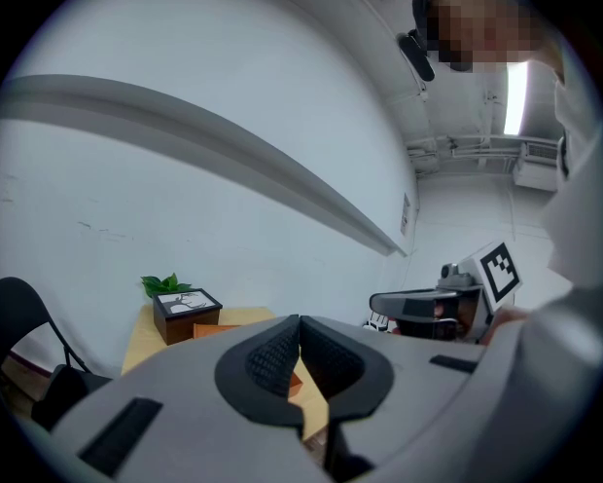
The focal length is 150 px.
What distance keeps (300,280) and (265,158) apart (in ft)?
2.426

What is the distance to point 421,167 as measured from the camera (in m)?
2.164

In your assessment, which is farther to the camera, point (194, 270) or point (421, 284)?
point (421, 284)

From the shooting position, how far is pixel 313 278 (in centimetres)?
101.2

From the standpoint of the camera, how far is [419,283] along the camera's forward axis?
2.022 meters

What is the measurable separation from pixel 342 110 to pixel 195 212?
1108 mm

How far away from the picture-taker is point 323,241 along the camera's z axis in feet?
3.342

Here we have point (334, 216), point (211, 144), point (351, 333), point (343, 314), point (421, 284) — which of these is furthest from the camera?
point (421, 284)

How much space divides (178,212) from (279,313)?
2.546 ft

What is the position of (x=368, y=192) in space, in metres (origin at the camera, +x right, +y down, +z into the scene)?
(0.525, -0.389, 1.070)

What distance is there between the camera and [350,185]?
90.3 centimetres

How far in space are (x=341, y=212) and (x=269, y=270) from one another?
2.271 ft

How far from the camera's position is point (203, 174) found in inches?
20.52

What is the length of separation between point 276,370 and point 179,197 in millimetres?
678

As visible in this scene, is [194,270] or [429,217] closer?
[194,270]

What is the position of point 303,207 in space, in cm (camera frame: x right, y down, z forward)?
(1.5, -20.3, 87.2)

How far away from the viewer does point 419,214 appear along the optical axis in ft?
7.900

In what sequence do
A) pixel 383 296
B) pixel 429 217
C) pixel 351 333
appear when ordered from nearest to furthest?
pixel 351 333, pixel 383 296, pixel 429 217

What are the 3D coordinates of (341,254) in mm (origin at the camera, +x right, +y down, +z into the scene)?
(333, 108, 1181)

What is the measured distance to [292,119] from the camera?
22.62 inches

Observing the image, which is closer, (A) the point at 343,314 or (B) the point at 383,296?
(B) the point at 383,296

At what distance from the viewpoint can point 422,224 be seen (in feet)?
7.621

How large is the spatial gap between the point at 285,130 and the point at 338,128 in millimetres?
449
